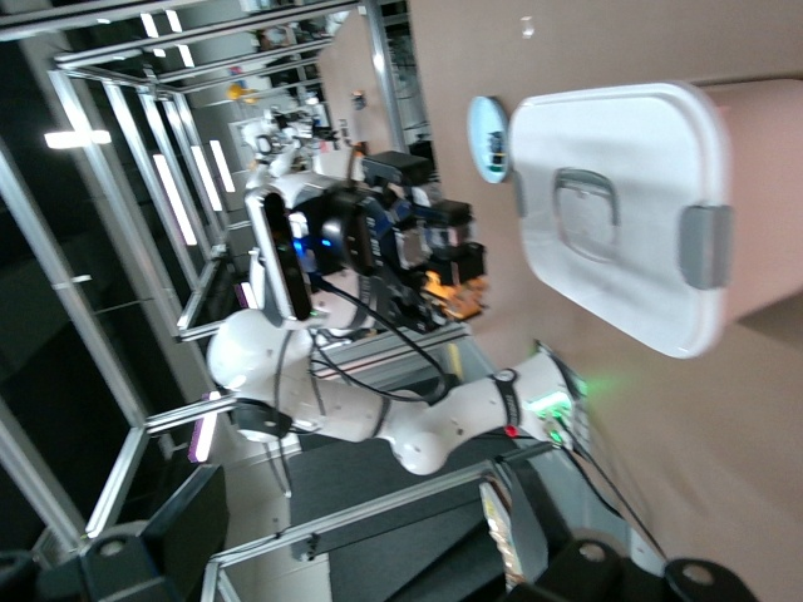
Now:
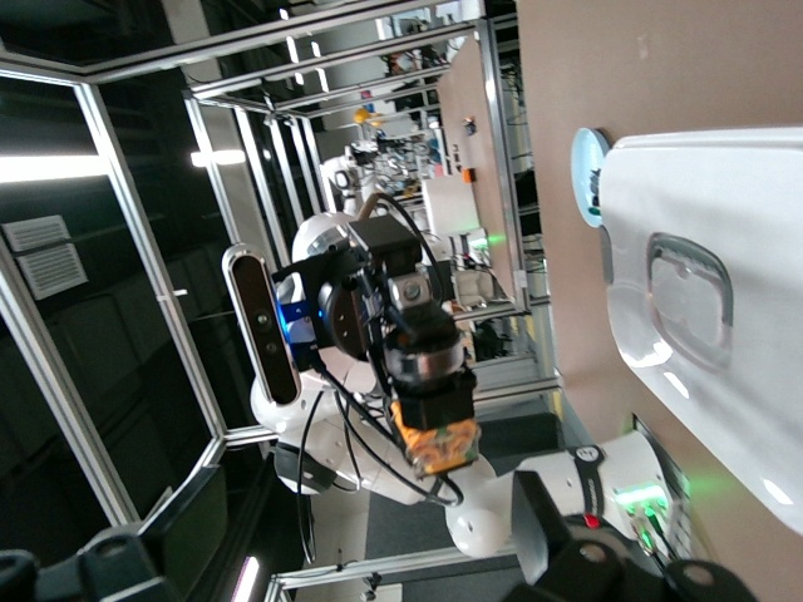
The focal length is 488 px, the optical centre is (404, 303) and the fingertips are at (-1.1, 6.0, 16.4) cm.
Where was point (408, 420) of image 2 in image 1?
[444, 280]
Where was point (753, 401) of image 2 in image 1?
[638, 274]
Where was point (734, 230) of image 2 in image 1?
[619, 156]
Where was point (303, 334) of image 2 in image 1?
[310, 262]
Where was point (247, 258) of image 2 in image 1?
[275, 195]
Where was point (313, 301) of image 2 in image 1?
[315, 235]
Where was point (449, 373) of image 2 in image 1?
[468, 242]
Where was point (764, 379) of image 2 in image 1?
[645, 255]
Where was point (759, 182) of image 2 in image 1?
[633, 121]
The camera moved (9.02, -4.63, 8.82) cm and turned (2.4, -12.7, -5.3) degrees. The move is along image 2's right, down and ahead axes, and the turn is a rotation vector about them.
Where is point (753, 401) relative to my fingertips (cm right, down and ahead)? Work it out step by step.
Same point in image 1: (638, 274)
Lens distortion: small
Corrected for the turn = (638, 274) rotated by (-2.4, 12.7, 5.3) degrees = (790, 322)
Disparity in y = 322 - 401 = -79 px
Pixels from centre = 322 - 303 = 19 px
Depth = (focal length * move down - pixels from centre * move ahead) / disparity = (488 * (-4.63) - 19 * 8.82) / (-79) = (-2259.44 - 167.58) / (-79) = -2427.02 / (-79) = 30.7 cm
Right of the camera ~ 22.2 cm
Down from the camera ~ 6.3 cm
From the fingertips = (right, down, depth) - fingertips = (22.2, 6.3, 30.7) - (-1.1, 6.0, 16.4) = (23.3, 0.3, 14.3) cm
If I closed now, would that point be between the fingertips? no
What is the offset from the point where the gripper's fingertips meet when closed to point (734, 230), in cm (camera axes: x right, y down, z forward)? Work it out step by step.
Same point in image 1: (619, 156)
Lens distortion: small
Corrected for the turn = (619, 156) rotated by (-2.4, 12.7, 5.3) degrees = (775, 188)
Disparity in y = 188 - 230 = -42 px
Pixels from centre = 188 - 303 = -115 px
Depth = (focal length * move down - pixels from centre * move ahead) / disparity = (488 * (-4.63) - (-115) * 8.82) / (-42) = (-2259.44 - (-1014.3)) / (-42) = -1245.14 / (-42) = 29.6 cm
Right of the camera ~ 20.3 cm
Down from the camera ~ -4.5 cm
From the fingertips = (right, down, depth) - fingertips = (20.3, -4.5, 29.6) - (-1.1, 6.0, 16.4) = (21.4, -10.5, 13.2) cm
If I closed now, would that point be between the fingertips? no
